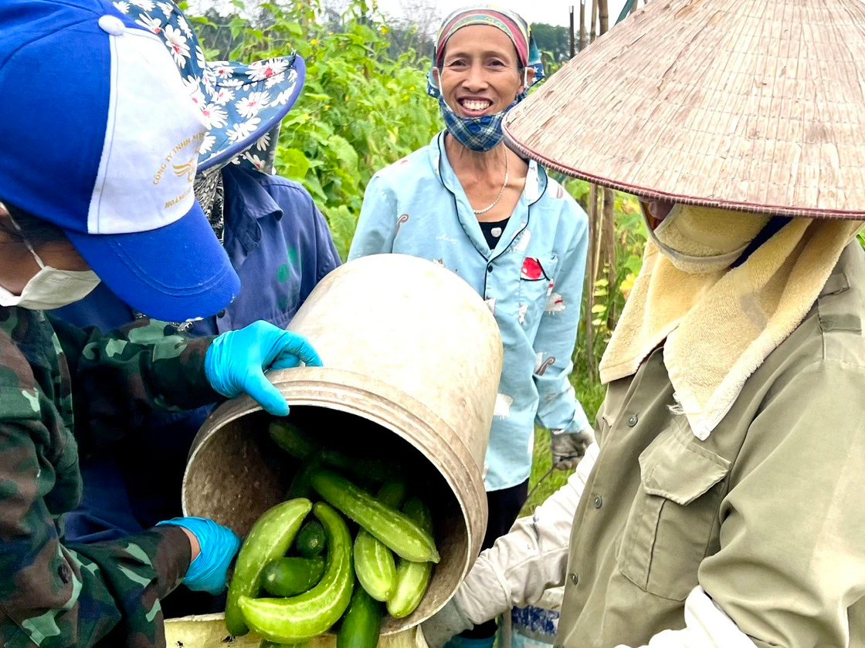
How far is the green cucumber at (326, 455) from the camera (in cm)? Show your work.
Edges: (268, 428), (400, 479)
Physical size ~ 31.7 cm
Size in pixels = sqrt((400 - 268)**2 + (479 - 428)**2) = 142 px
Focal length ~ 1020 px
Depth = focal length * physical size / size in pixels = 1020 * 31.7 / 142 = 227.7 cm
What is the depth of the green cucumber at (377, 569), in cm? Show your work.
Edges: (366, 530), (376, 600)
Physical size ~ 14.3 cm
Size in pixels = sqrt((376 - 366)**2 + (600 - 530)**2) = 71 px
Depth = focal length * physical size / size in pixels = 1020 * 14.3 / 71 = 205.4 cm
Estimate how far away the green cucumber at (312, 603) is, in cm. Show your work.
Edges: (343, 516), (253, 630)
Physical size ~ 29.0 cm
Size in pixels = sqrt((343 - 253)**2 + (630 - 516)**2) = 145 px
Depth = focal length * physical size / size in pixels = 1020 * 29.0 / 145 = 204.0 cm
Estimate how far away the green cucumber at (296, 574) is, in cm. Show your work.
Edges: (260, 575), (323, 575)
Physical size ~ 12.9 cm
Size in pixels = 323 - 260 = 63 px
Depth = focal length * physical size / size in pixels = 1020 * 12.9 / 63 = 208.9 cm
